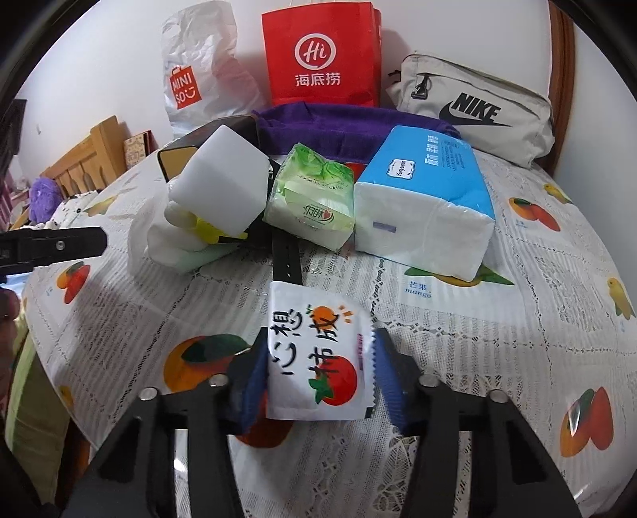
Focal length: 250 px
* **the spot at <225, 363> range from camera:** 4.6 inches.
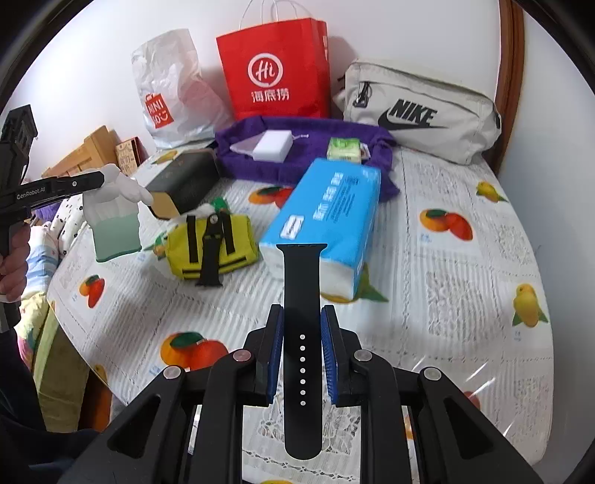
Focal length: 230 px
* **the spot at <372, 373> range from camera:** 2.6 inches.
